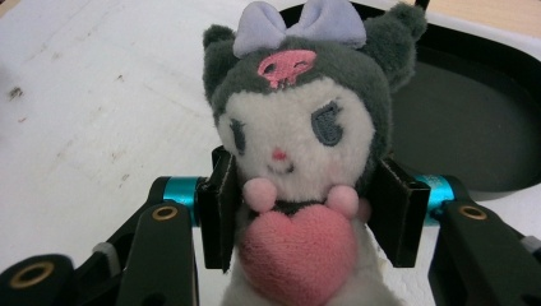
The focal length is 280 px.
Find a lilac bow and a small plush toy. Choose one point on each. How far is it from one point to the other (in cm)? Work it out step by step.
Lilac bow: pixel (329, 22), depth ~ 7.7 cm
Small plush toy: pixel (303, 79), depth ~ 7.1 cm
Gap in the image plane ~ 2.0 cm
Depth gap = 7.7 - 7.1 = 0.6 cm
Total distance = sqrt(gap in the image plane**2 + depth gap**2) = sqrt(2.0**2 + 0.6**2) = 2.1 cm
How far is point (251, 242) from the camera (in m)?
0.071
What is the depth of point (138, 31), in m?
0.390
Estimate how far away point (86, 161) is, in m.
0.312
